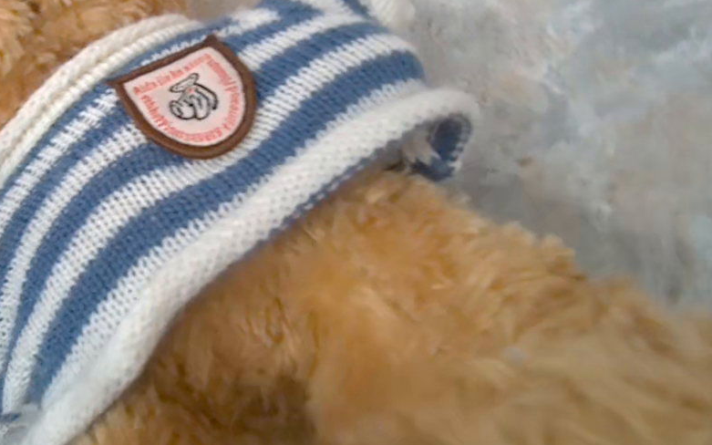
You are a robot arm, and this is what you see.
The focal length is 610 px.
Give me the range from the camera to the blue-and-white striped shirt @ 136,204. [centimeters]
13.5 centimeters
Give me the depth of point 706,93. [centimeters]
26.8 centimeters
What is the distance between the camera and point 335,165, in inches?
5.6 inches
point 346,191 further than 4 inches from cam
yep
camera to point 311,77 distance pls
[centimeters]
15.3 centimeters
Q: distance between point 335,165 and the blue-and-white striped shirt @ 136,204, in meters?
0.045 meters
